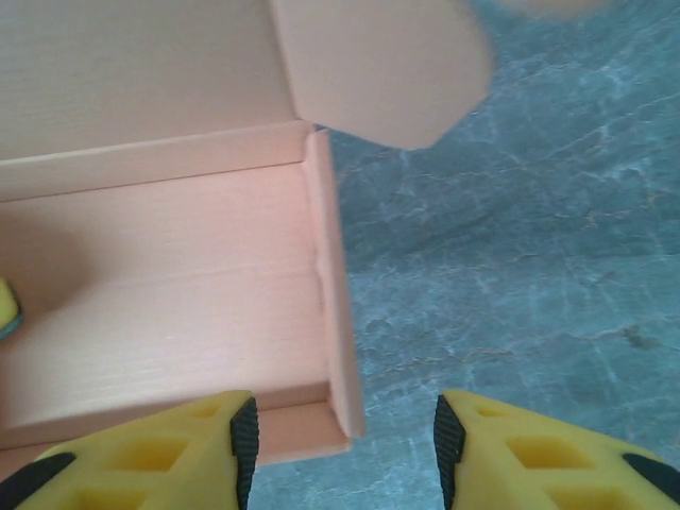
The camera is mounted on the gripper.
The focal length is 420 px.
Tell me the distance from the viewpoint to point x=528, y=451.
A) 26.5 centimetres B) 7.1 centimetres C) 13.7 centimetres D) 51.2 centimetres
B) 7.1 centimetres
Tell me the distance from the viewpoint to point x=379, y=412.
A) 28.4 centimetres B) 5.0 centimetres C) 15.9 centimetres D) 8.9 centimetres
A) 28.4 centimetres
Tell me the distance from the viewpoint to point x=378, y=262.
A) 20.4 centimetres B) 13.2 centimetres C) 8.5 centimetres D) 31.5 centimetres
D) 31.5 centimetres
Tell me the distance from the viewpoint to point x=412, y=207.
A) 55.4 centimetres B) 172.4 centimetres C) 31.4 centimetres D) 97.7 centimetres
C) 31.4 centimetres
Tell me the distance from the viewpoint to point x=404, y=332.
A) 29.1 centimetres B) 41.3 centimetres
A) 29.1 centimetres
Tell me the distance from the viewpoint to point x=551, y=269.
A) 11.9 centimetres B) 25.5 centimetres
B) 25.5 centimetres
